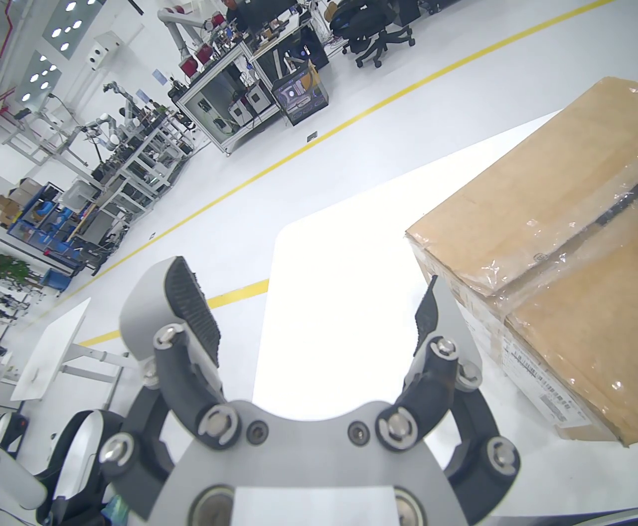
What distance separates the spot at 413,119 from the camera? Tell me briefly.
Close to 1.64 m.

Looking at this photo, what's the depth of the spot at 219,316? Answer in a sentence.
The depth is 1.65 m.

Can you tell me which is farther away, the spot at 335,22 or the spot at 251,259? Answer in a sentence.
The spot at 335,22 sits farther back.

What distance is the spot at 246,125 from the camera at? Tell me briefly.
3.07 m or so.

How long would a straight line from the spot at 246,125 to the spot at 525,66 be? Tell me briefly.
2.85 m

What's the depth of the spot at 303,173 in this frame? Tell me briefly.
Somewhere near 2.04 m.

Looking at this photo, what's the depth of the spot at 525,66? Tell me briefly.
About 1.36 m from the camera.

